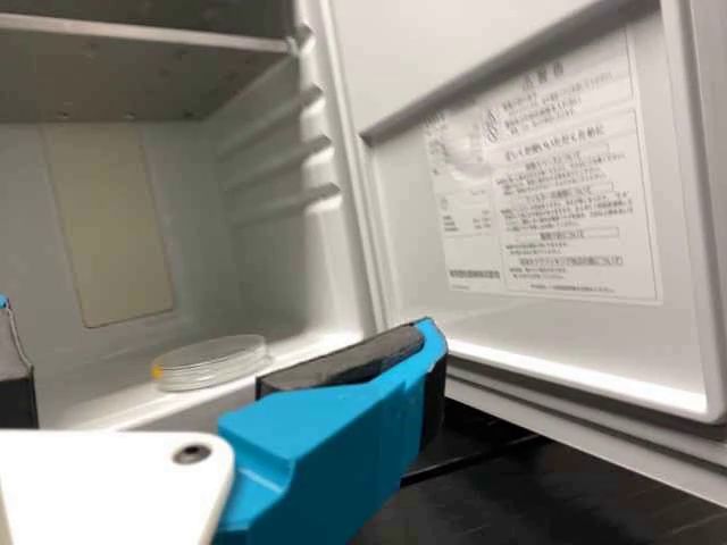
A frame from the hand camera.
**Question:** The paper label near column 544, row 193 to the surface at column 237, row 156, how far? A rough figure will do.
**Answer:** 47 centimetres.

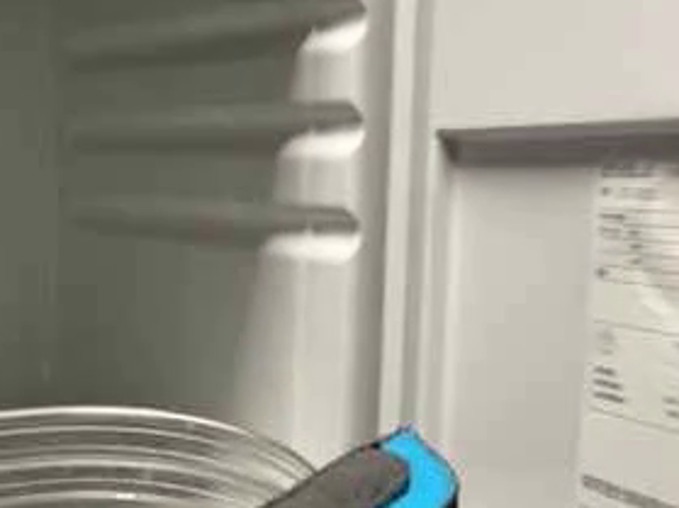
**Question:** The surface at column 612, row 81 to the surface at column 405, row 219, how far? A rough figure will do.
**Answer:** 13 centimetres.

